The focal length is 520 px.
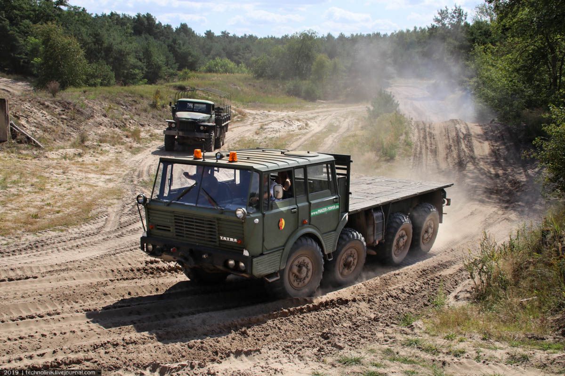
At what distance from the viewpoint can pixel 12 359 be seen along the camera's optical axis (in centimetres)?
541

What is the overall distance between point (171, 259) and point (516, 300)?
468cm

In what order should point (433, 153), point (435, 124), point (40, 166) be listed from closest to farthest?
point (40, 166) < point (433, 153) < point (435, 124)

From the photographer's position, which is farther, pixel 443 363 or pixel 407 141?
pixel 407 141

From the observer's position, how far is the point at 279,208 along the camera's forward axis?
6914 mm

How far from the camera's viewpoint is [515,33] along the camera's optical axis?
1794cm

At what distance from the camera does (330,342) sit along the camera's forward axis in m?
6.21

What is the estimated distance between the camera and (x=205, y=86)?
40.6 m

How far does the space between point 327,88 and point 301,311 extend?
49.3 meters

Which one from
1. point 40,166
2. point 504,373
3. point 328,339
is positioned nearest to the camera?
point 504,373

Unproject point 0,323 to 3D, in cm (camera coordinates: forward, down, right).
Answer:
(630, 164, -341)

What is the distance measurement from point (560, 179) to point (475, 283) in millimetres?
4807

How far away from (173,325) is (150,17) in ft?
237

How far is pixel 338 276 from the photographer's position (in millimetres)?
8227

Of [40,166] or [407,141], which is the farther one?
[407,141]

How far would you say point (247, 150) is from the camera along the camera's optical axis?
27.7ft

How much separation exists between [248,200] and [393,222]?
3.86 m

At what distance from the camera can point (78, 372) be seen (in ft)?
17.3

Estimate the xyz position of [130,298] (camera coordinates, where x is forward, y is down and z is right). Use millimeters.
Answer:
(7512, 1592, -2196)

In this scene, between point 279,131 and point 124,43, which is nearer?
point 279,131

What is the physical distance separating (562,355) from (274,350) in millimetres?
3033

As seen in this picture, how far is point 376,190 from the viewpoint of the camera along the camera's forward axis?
10234mm

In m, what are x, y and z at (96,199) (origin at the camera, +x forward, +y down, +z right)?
(13.97, 0.32, -4.98)
